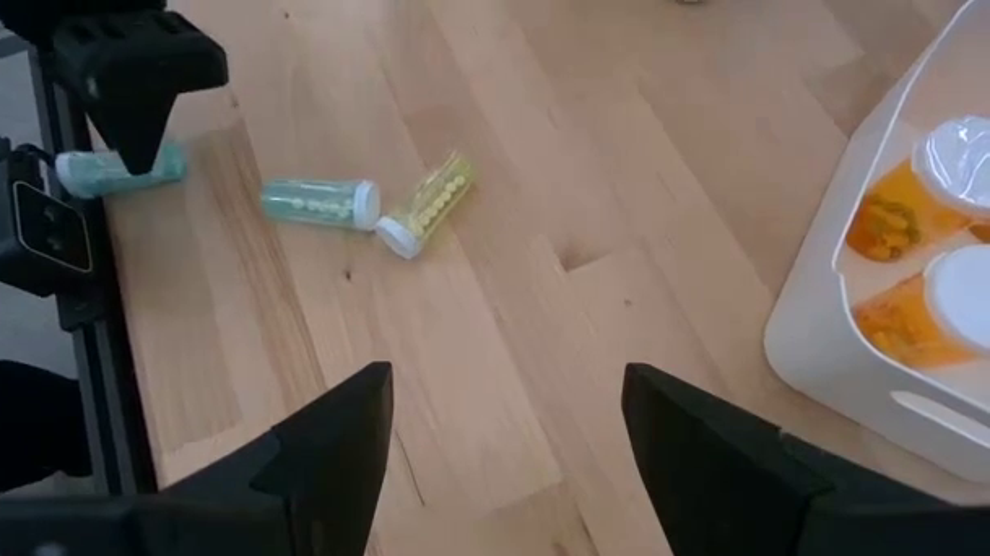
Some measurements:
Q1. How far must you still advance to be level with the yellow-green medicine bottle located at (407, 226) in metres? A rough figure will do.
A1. The yellow-green medicine bottle located at (407, 226) is 0.18 meters ahead.

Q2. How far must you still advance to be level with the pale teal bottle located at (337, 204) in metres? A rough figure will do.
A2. The pale teal bottle located at (337, 204) is 0.19 meters ahead.

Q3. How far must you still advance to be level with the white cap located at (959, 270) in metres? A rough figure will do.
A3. The white cap located at (959, 270) is 0.10 meters ahead.

